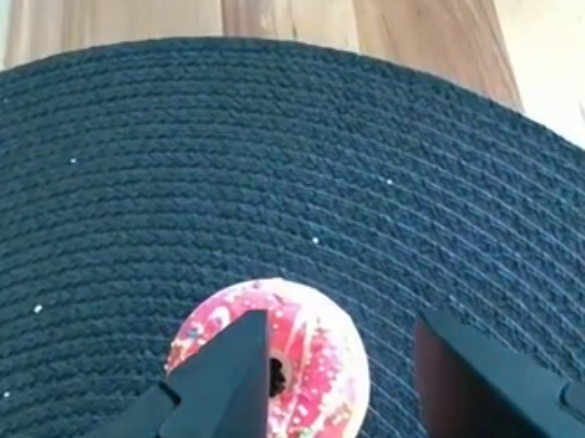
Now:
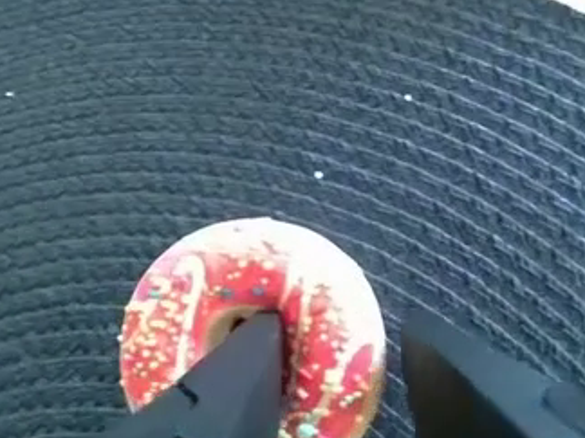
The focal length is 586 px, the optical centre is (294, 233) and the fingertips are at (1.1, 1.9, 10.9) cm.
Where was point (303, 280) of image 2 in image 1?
[306, 325]
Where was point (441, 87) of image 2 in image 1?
[416, 174]
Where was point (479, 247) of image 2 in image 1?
[438, 305]
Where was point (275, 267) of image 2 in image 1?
[284, 315]
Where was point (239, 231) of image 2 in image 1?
[257, 288]
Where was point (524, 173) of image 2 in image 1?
[477, 247]
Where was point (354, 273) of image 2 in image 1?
[345, 320]
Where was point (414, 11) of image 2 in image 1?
[399, 111]
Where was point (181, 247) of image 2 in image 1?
[214, 299]
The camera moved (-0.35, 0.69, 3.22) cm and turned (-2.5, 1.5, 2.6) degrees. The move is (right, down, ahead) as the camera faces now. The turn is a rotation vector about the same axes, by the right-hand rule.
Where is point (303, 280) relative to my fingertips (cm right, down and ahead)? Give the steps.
Match in image 1: (306, 325)
Lens distortion: small
Corrected for the turn = (306, 325) rotated by (2.5, -1.5, -2.6) degrees = (294, 299)
Parallax in y = 299 - 280 = 19 px
Pixels from centre = 299 - 233 = 66 px
Depth = (focal length * move down - pixels from centre * move ahead) / parallax = (586 * 0.69 - 66 * 3.22) / 19 = (404.34 - 212.52) / 19 = 191.82 / 19 = 10.1 cm
Right of the camera = (x - centre x) * depth / focal length = (303 - 294) * 10.1 / 586 = 0.2 cm
Down from the camera = (y - centre y) * depth / focal length = (280 - 233) * 10.1 / 586 = 0.8 cm
Offset = (right, down, depth) - fingertips = (0.2, 0.8, 10.1) - (1.1, 1.9, 10.9) = (-0.9, -1.1, -0.8) cm
Is that point where the fingertips would close? maybe
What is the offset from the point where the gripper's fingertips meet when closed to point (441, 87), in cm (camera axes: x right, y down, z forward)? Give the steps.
Match in image 1: (416, 174)
Lens distortion: small
Corrected for the turn = (416, 174) rotated by (2.5, -1.5, -2.6) degrees = (397, 143)
Parallax in y = 143 - 87 = 56 px
Pixels from centre = 143 - 233 = -90 px
Depth = (focal length * move down - pixels from centre * move ahead) / parallax = (586 * 0.69 - (-90) * 3.22) / 56 = (404.34 - (-289.8)) / 56 = 694.14 / 56 = 12.4 cm
Right of the camera = (x - centre x) * depth / focal length = (441 - 294) * 12.4 / 586 = 3.1 cm
Down from the camera = (y - centre y) * depth / focal length = (87 - 233) * 12.4 / 586 = -3.1 cm
Offset = (right, down, depth) - fingertips = (3.1, -3.1, 12.4) - (1.1, 1.9, 10.9) = (2.0, -5.0, 1.5) cm
Is that point where the fingertips would close? no
